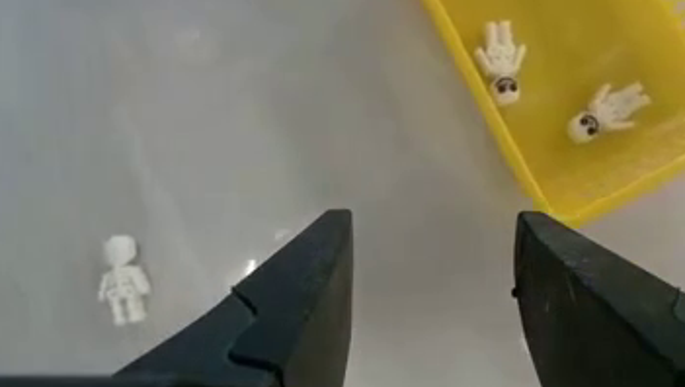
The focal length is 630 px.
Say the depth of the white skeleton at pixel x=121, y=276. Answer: approx. 0.260 m
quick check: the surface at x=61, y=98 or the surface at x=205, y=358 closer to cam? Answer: the surface at x=205, y=358
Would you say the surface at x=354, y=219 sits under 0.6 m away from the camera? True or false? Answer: true
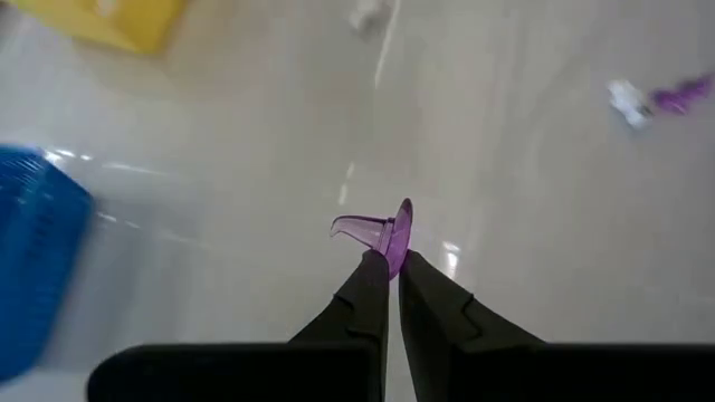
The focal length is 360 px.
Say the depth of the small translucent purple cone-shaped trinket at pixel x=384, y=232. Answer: approx. 0.104 m
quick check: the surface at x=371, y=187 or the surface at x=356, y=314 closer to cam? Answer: the surface at x=356, y=314
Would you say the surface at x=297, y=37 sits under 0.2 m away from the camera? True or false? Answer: false
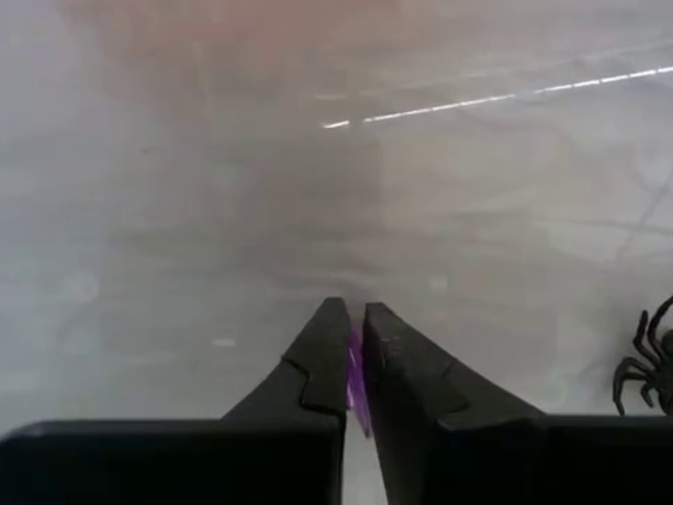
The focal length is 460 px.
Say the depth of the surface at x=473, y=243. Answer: approx. 0.107 m
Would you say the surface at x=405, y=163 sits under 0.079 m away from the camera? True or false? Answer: false
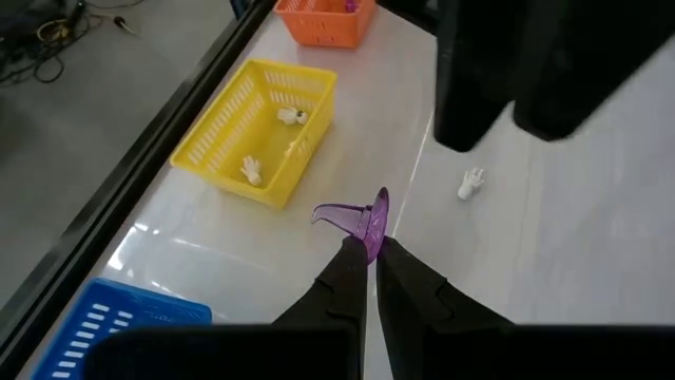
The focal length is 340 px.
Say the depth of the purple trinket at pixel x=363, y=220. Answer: approx. 0.103 m
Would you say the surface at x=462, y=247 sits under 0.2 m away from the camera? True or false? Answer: false
